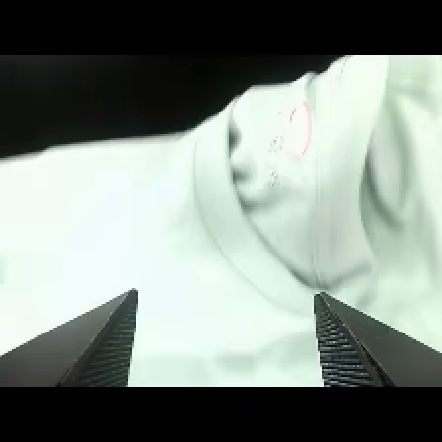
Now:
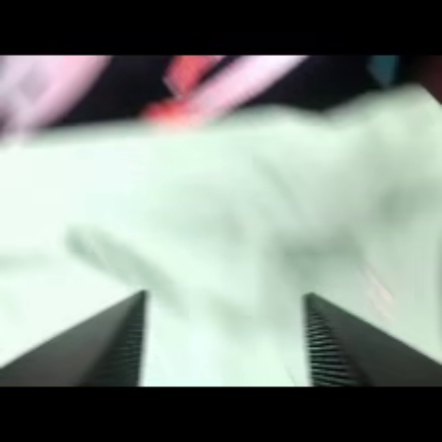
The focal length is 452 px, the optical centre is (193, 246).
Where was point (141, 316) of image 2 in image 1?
on the gripper
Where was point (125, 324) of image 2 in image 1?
on the gripper
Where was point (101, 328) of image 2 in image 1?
on the gripper
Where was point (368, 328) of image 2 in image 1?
on the gripper
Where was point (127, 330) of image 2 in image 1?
on the gripper
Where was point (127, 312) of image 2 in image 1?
on the gripper
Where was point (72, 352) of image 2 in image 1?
on the gripper
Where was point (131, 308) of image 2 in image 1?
on the gripper
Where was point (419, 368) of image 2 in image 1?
on the gripper
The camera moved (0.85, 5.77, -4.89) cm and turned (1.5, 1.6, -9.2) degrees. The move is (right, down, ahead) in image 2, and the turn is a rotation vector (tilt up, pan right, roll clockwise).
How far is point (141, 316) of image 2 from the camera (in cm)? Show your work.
In image 1: it moves with the camera, so can't triangulate
Depth by eye ≈ 16.9 cm
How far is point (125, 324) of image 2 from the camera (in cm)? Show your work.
In image 1: it moves with the camera, so can't triangulate
Depth by eye ≈ 14.9 cm
